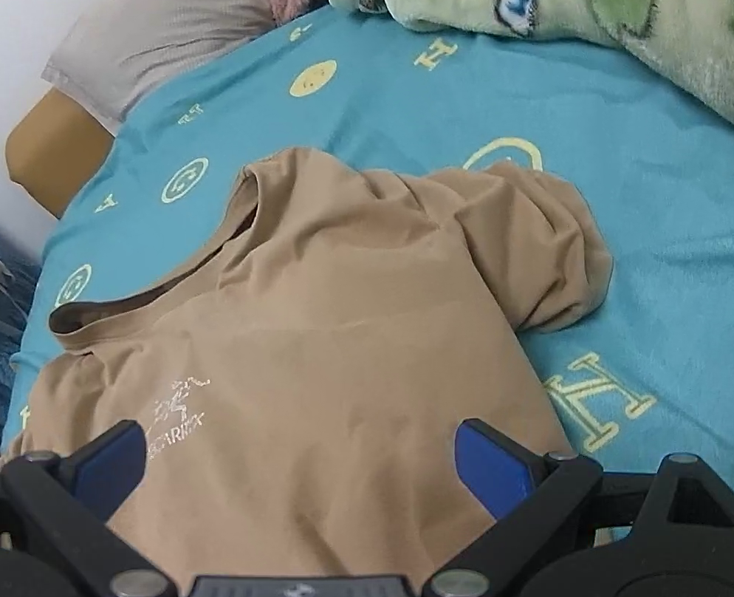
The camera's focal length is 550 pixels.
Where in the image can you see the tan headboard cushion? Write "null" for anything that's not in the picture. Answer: (x=48, y=141)
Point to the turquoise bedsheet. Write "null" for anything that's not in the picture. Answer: (x=698, y=252)
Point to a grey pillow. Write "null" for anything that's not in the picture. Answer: (x=204, y=1)
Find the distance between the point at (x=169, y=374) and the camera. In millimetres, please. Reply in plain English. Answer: Maybe 355 millimetres.
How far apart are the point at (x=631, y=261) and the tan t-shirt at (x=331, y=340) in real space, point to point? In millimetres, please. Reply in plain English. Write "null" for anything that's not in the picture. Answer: That's roughly 164 millimetres.
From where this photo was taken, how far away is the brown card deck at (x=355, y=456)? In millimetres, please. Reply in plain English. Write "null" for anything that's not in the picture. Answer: null
